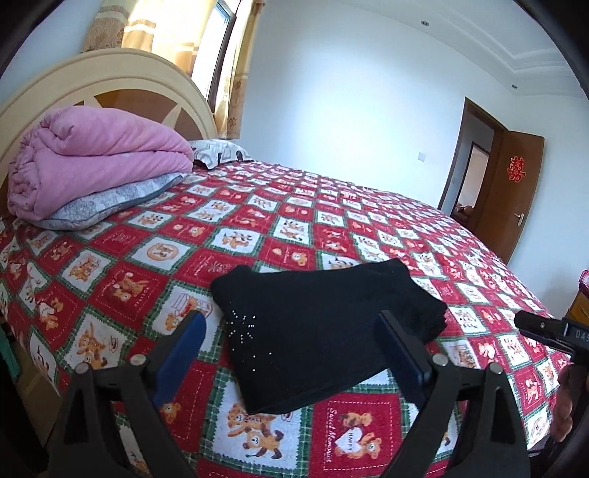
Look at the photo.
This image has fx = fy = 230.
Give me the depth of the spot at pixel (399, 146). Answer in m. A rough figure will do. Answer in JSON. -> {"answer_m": 2.06}
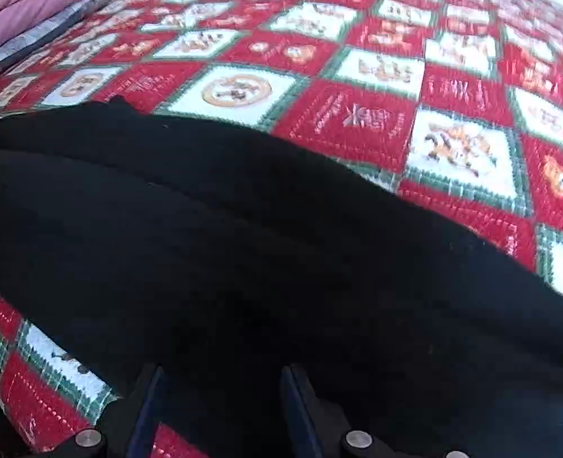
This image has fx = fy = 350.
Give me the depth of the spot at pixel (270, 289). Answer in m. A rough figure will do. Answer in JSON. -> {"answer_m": 0.14}
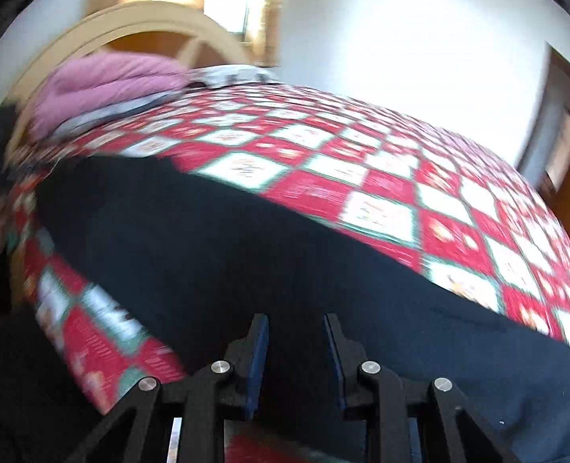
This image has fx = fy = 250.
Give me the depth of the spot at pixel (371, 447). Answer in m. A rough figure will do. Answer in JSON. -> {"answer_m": 0.04}
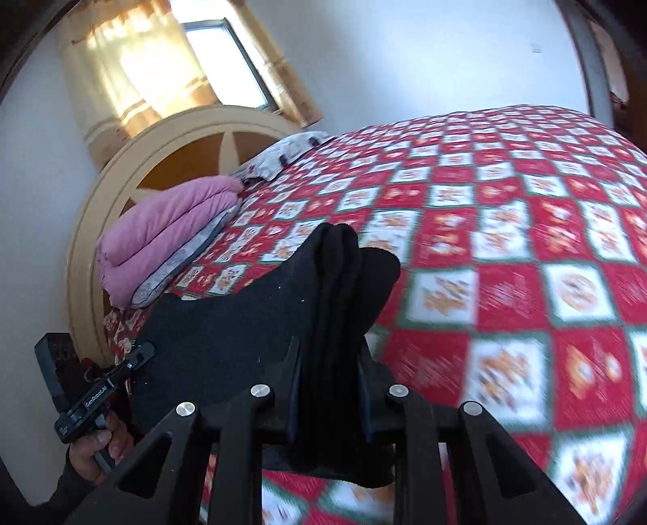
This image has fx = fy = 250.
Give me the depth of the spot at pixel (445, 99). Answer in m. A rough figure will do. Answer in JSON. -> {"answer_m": 1.46}
